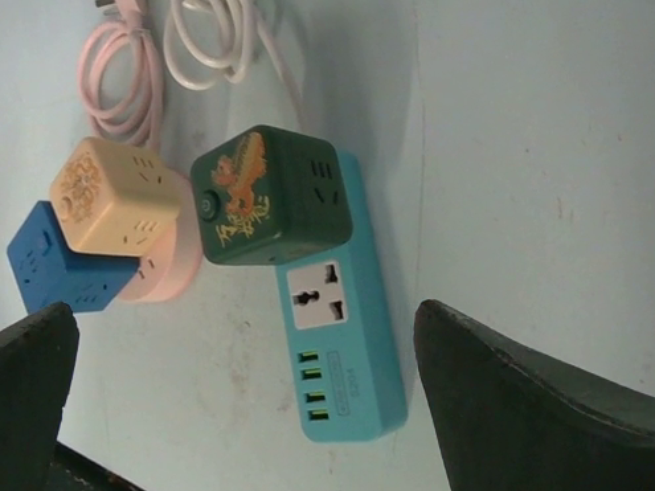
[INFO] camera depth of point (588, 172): 27.4 cm
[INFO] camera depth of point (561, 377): 9.7 cm
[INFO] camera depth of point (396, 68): 32.4 cm
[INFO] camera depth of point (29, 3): 52.9 cm
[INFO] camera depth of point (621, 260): 26.7 cm
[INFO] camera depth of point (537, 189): 28.5 cm
